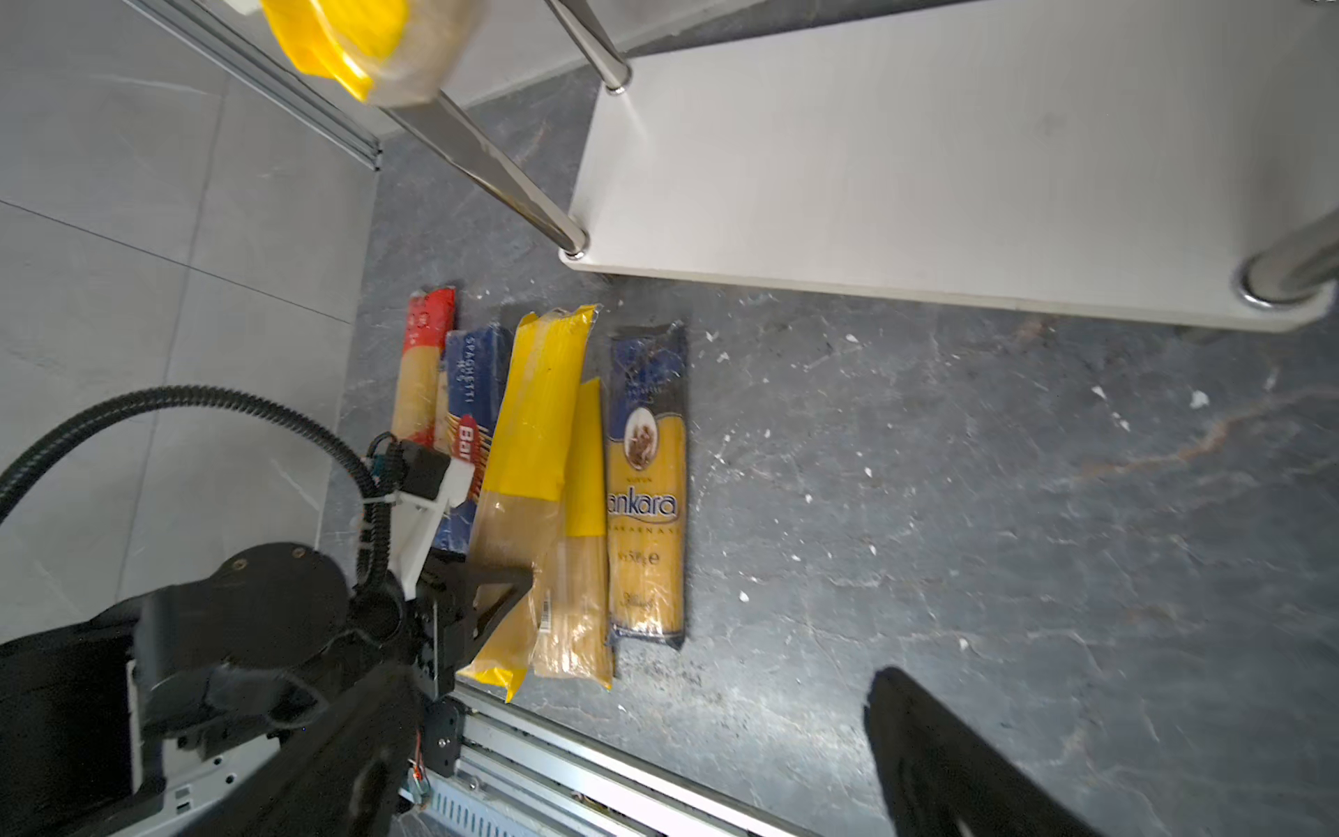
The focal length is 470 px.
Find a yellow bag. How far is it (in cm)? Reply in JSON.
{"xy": [518, 521], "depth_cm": 38.9}
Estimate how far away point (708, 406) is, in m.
0.45
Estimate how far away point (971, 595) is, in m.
0.33
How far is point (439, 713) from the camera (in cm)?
8.9
